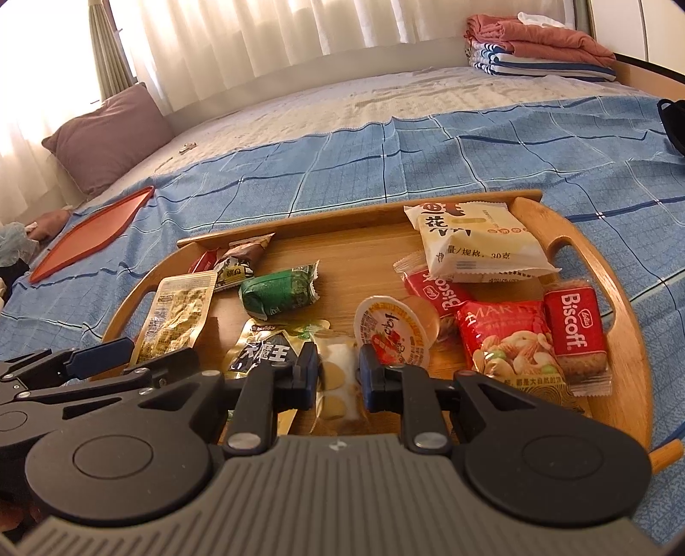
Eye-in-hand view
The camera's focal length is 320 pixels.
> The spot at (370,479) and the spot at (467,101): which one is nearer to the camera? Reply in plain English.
The closer one is the spot at (370,479).
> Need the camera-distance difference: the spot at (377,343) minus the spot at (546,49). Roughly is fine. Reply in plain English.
Just about -22 inches.
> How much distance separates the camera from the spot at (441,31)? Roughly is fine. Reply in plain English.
Around 41 inches.
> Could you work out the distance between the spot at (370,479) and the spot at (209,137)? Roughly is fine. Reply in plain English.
Roughly 46 inches.
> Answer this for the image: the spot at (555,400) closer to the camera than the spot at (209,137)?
Yep.
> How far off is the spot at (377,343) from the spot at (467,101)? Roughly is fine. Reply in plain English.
It comes to 28 inches.
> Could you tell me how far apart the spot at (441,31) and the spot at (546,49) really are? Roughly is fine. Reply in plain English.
Roughly 20 inches.
